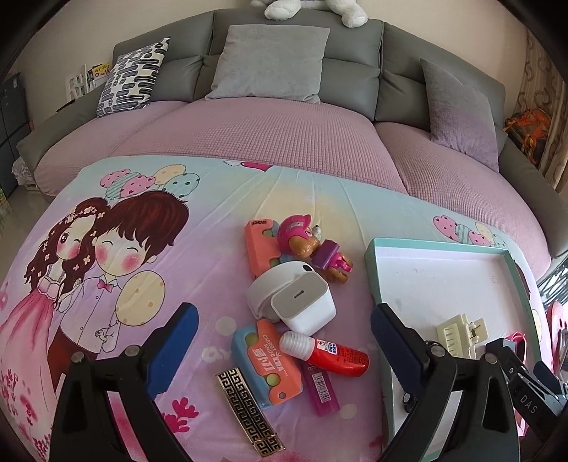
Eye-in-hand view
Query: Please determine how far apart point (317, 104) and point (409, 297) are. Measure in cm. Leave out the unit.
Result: 67.2
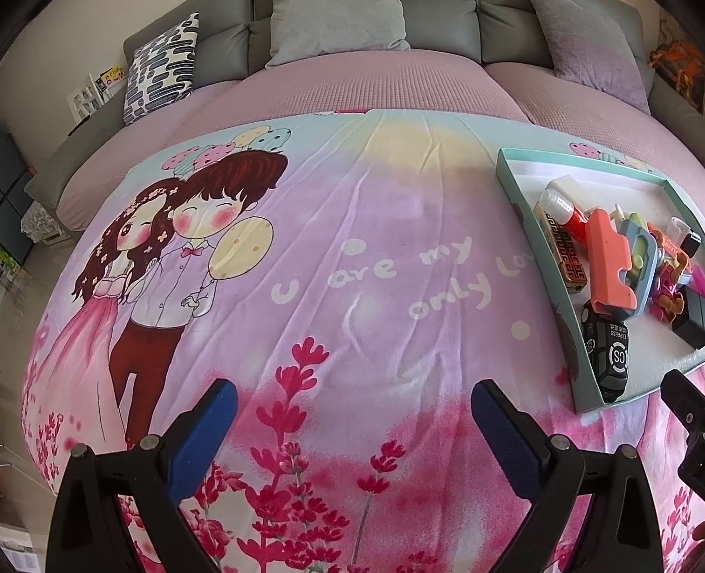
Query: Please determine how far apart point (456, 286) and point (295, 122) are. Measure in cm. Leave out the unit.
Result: 31.6
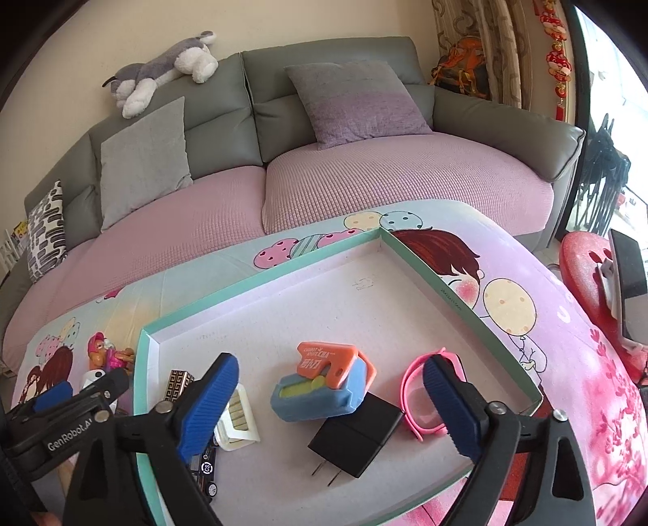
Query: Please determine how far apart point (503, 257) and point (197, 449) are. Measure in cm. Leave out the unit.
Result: 31.3
